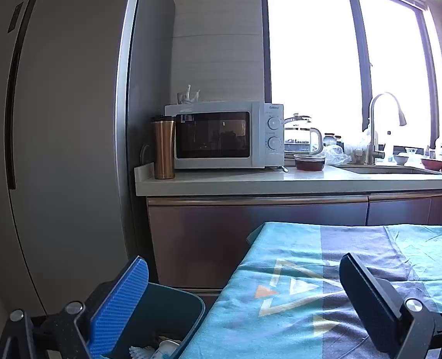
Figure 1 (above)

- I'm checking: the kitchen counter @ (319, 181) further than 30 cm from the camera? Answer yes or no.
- Yes.
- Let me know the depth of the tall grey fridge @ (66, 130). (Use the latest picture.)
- About 58.9 cm.
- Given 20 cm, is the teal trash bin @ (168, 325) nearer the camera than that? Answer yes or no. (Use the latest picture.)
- No.
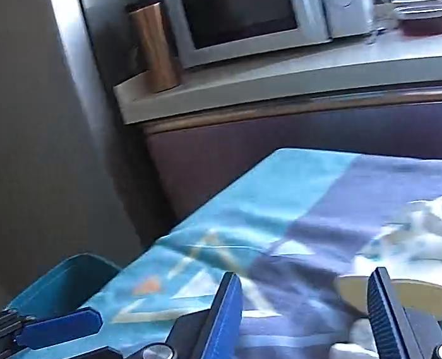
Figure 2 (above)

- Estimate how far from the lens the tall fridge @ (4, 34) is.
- About 73.4 cm.
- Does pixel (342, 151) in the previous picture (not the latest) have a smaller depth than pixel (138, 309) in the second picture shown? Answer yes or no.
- No.
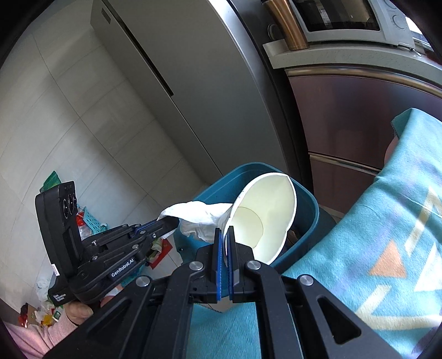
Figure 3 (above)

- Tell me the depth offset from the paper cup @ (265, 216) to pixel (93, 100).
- About 61.4 cm.
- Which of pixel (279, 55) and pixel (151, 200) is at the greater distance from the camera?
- Pixel (151, 200).
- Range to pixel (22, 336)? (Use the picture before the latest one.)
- About 21.1 cm.
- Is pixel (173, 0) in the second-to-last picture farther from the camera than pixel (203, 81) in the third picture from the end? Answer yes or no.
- No.
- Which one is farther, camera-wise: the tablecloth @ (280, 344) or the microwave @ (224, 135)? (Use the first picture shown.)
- The microwave.
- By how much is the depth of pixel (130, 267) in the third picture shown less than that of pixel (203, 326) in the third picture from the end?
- 10.4 cm.
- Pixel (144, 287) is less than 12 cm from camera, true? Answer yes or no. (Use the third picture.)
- Yes.
